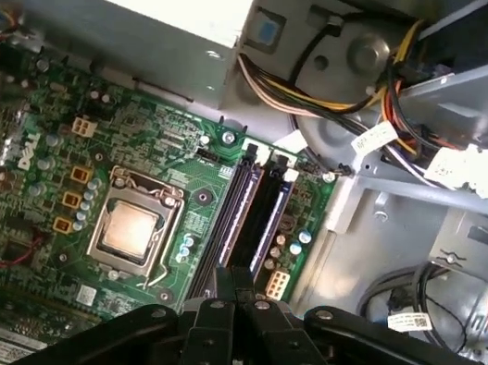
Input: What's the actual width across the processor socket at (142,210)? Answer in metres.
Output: 0.051
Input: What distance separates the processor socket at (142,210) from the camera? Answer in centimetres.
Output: 24.6
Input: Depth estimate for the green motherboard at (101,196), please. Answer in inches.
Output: 9.7
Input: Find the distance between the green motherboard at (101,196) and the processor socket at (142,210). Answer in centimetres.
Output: 2.9
